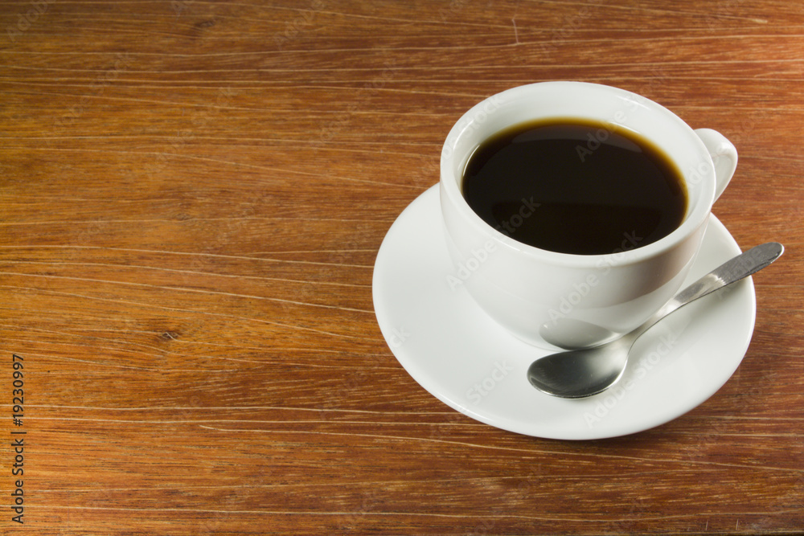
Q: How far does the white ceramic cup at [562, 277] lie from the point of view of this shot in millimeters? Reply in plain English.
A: From where the picture was taken, the white ceramic cup at [562, 277] is about 332 millimetres away.
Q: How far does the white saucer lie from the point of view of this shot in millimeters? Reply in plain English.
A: From where the picture was taken, the white saucer is about 373 millimetres away.
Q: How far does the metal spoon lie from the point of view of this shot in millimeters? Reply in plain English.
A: From where the picture was taken, the metal spoon is about 370 millimetres away.
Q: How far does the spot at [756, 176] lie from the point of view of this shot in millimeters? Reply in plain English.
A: From where the picture was taken, the spot at [756, 176] is about 461 millimetres away.
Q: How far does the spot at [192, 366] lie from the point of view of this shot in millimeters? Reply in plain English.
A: From where the picture was taken, the spot at [192, 366] is about 399 millimetres away.
